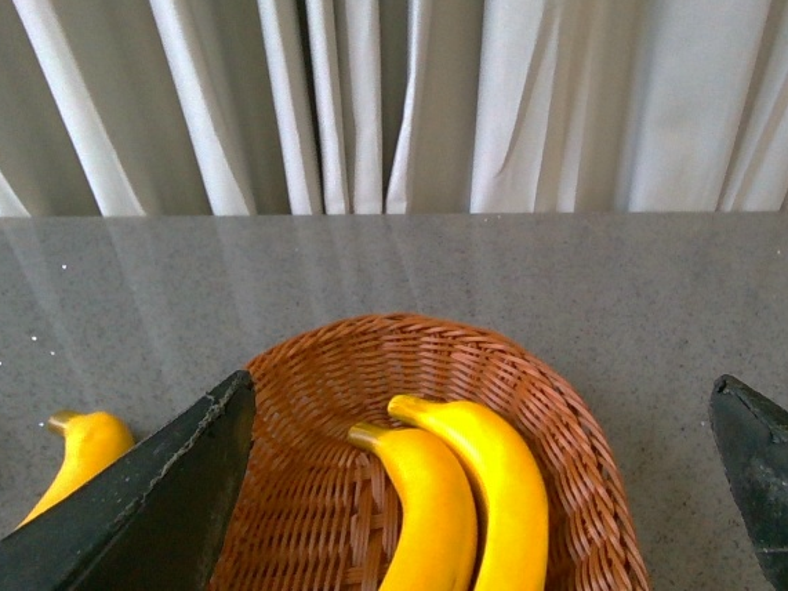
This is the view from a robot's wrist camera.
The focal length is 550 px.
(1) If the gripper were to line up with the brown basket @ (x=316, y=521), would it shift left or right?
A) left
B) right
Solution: A
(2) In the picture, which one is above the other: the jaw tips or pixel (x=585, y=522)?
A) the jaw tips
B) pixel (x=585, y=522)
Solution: A
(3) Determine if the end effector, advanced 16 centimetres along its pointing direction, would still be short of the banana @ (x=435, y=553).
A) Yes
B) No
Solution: B
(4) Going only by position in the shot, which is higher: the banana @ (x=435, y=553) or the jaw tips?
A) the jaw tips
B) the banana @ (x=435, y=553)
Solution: A
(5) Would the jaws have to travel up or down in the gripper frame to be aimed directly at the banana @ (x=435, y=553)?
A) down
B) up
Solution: A
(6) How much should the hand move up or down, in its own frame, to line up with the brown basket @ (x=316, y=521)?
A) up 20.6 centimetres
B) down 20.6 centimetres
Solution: B
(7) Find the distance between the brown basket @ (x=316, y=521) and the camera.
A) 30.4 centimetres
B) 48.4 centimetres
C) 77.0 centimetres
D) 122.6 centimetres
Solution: A
